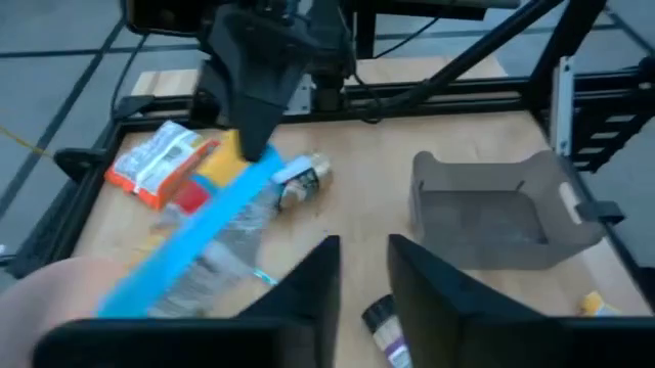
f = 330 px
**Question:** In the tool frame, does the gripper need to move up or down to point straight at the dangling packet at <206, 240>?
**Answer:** down

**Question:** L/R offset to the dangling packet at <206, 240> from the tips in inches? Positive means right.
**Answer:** -2.9

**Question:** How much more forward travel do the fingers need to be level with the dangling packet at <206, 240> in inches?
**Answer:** 2.1

